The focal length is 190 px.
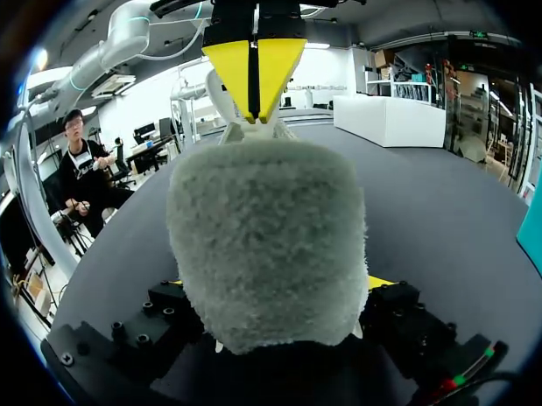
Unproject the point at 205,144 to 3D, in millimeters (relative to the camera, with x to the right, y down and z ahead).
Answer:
(-294, -257, 753)

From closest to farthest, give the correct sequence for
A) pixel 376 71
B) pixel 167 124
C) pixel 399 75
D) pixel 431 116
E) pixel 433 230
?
pixel 433 230
pixel 431 116
pixel 167 124
pixel 399 75
pixel 376 71

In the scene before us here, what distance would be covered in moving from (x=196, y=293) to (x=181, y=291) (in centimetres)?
2.5

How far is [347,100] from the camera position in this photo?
0.548 metres

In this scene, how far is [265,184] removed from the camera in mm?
46

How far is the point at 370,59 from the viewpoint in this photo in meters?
3.251

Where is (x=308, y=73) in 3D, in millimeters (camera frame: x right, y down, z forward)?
(834, -3123, 3539)

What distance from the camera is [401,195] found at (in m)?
0.216

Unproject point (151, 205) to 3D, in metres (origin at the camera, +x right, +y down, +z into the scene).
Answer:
(-0.230, 0.003, 0.301)

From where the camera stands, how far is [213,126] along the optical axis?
3.937m

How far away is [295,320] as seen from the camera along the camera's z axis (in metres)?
0.048

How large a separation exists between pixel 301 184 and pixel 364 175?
286 mm

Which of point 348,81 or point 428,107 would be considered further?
point 348,81

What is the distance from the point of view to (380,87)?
345.4 cm

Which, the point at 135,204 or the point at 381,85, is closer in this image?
the point at 135,204

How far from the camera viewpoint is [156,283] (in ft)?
0.477

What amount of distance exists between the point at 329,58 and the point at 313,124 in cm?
430.0

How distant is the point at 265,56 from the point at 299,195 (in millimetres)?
58

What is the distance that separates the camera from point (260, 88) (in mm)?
64

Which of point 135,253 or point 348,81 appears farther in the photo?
point 348,81

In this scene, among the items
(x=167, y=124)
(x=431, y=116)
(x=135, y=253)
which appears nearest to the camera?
(x=135, y=253)

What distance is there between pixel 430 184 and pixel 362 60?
5349mm

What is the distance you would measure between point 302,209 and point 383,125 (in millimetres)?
498
